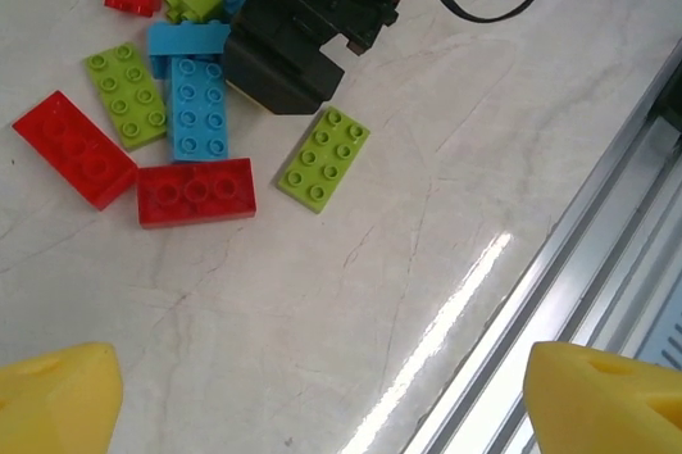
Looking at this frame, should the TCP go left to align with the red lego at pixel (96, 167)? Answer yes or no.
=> yes
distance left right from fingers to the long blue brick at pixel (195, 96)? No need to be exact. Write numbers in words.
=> seventy-two millimetres left
